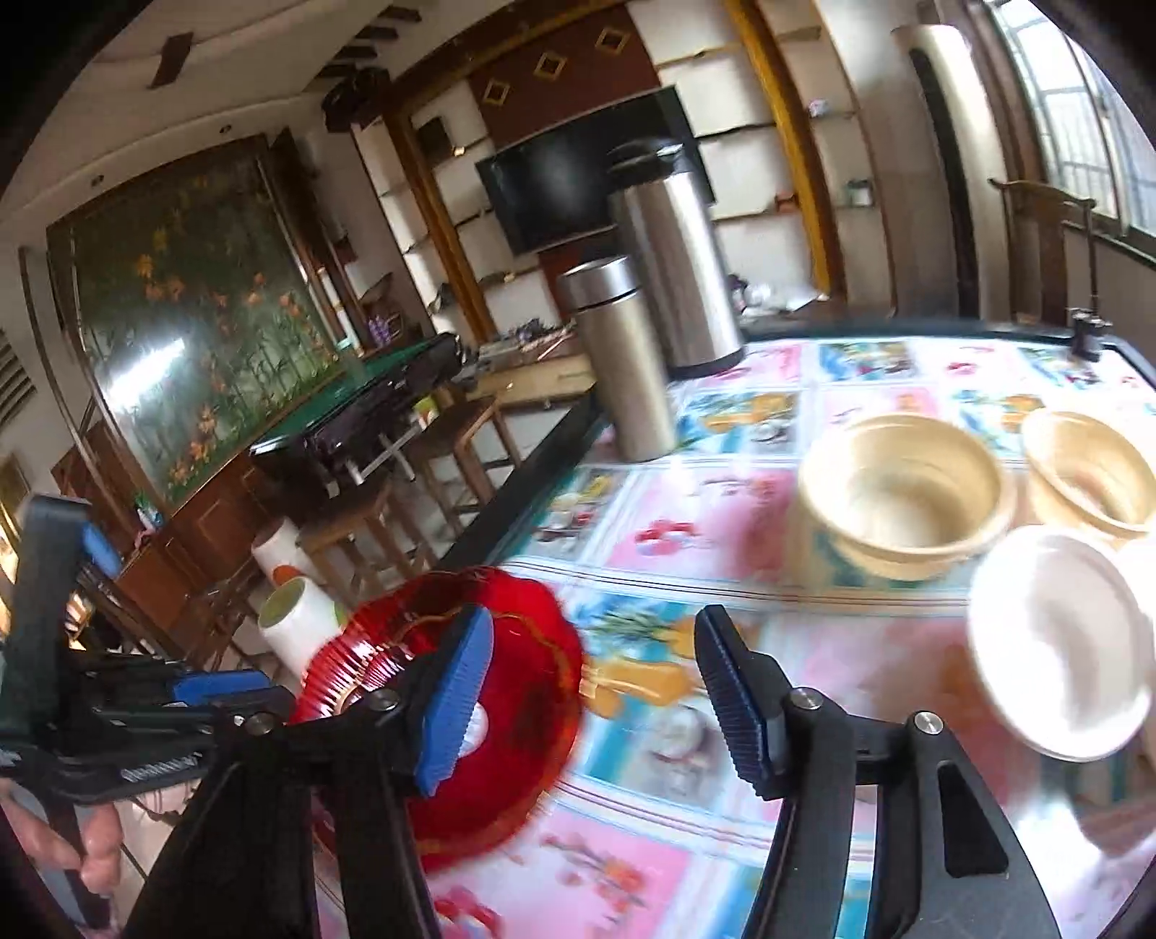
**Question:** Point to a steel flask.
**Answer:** 624,360

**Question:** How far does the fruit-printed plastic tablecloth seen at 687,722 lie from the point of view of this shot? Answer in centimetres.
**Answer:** 20cm.

